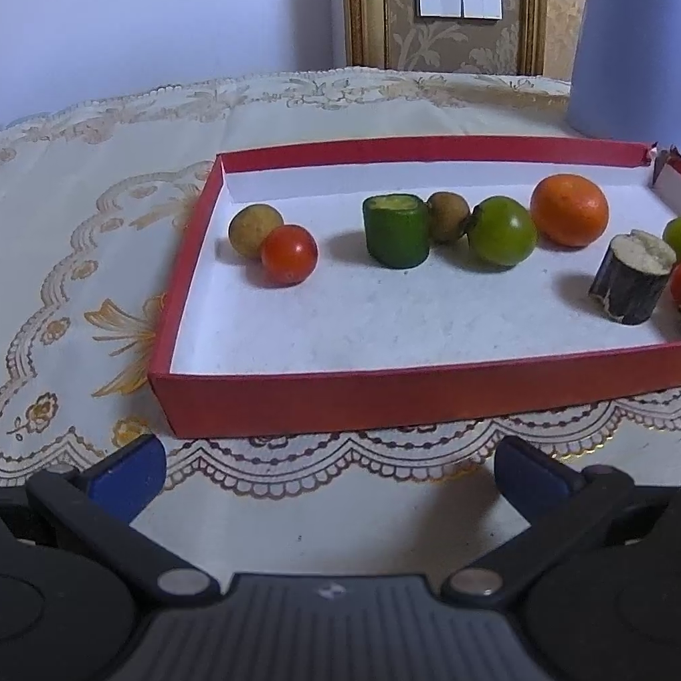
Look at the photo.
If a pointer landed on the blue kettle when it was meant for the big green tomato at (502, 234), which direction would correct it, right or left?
left
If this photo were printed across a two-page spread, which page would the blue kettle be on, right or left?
right
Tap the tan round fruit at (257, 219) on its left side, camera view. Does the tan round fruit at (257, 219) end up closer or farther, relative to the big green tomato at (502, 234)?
closer
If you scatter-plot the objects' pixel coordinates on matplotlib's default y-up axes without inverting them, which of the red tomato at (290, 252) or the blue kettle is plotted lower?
the blue kettle
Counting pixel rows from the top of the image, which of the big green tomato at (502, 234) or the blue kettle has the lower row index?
the blue kettle
